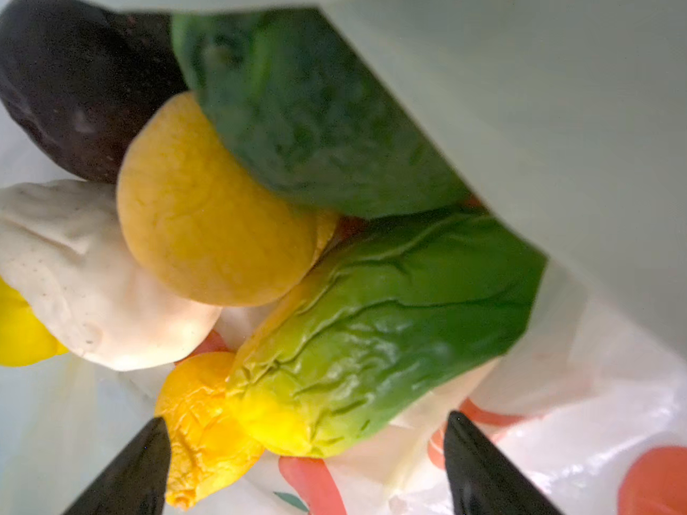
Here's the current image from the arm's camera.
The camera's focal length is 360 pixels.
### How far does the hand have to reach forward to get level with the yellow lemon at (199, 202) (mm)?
24 mm

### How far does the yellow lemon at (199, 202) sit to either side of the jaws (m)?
0.025 m left

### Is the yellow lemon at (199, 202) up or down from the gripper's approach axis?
up

